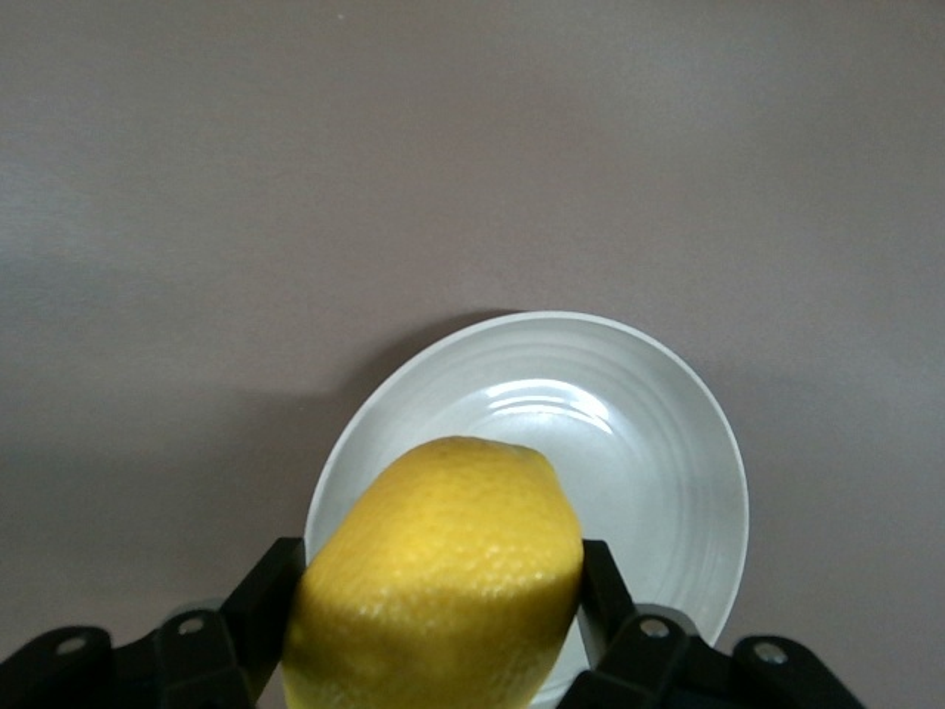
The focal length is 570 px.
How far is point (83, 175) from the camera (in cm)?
20.4
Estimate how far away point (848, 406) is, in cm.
30.7
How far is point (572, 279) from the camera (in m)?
0.258
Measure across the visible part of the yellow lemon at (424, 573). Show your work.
Real size ≈ 6.4 cm
Edge pixels: (304, 573), (581, 573)
Size in the image = 581 - 304 = 277 px
